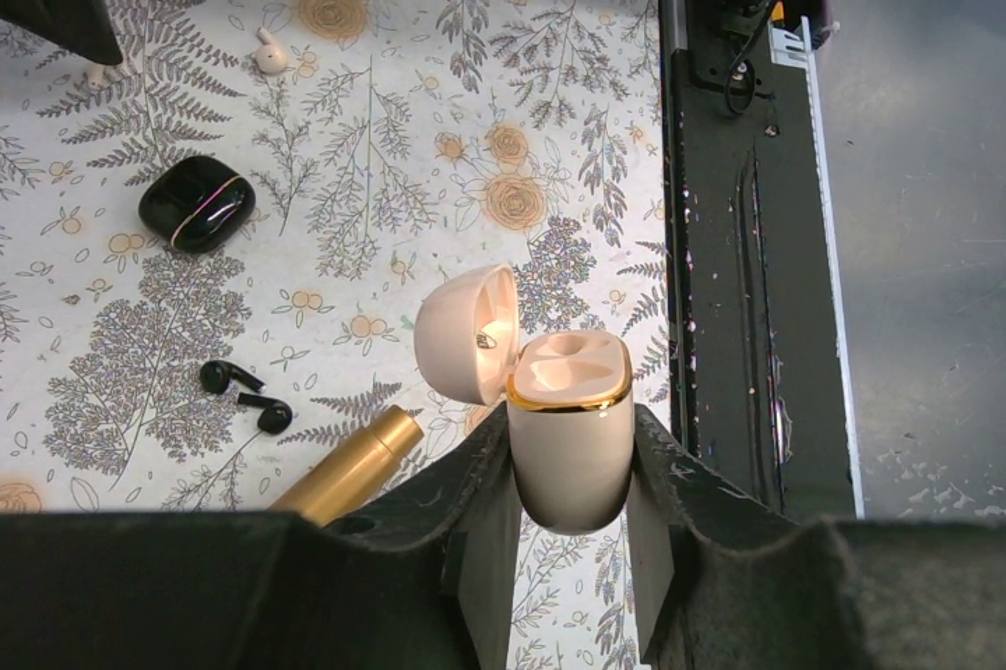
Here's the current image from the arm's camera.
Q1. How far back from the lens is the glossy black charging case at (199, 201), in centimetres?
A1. The range from the camera to the glossy black charging case at (199, 201) is 31.8 cm.

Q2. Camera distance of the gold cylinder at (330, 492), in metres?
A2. Relative to the camera, the gold cylinder at (330, 492) sits at a depth of 0.302 m.

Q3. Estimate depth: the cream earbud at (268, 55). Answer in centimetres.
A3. The camera is separated from the cream earbud at (268, 55) by 36.2 cm.

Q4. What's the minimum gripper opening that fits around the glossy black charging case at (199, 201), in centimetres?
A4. The physical width of the glossy black charging case at (199, 201) comes out to 5.1 cm.

